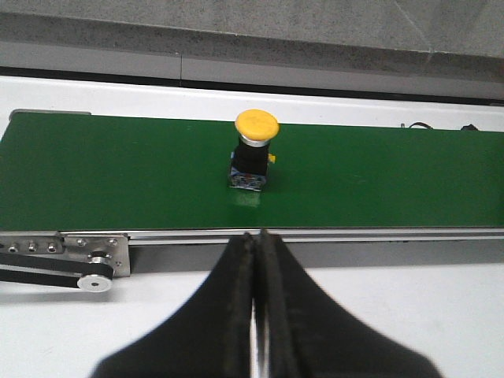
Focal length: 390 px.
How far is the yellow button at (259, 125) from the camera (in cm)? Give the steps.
Actual size ≈ 3.7 cm
Edges: (235, 125), (279, 125)
Size in the image = 279 − 235 = 44 px
Depth = focal length × actual size / size in the image = 390 × 3.7 / 44 = 32.8 cm
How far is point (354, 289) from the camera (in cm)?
39.5
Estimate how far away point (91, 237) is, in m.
0.319
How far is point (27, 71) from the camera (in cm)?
55.7
